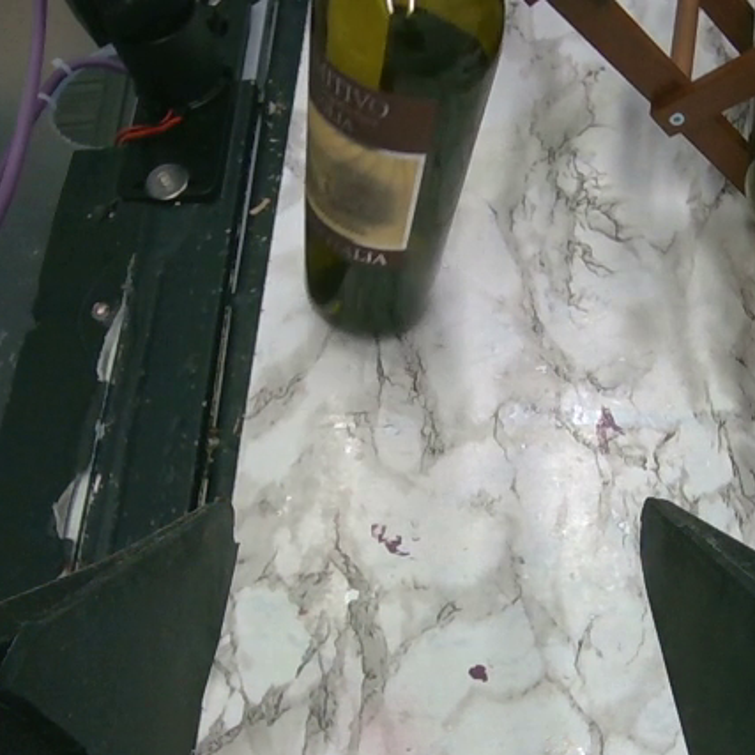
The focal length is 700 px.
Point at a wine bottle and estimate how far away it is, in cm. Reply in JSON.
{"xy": [404, 69], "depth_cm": 24.5}
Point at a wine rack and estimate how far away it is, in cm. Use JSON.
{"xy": [690, 106], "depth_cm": 35.0}
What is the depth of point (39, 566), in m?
0.379
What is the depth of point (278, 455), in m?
0.396
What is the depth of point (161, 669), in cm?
11.3
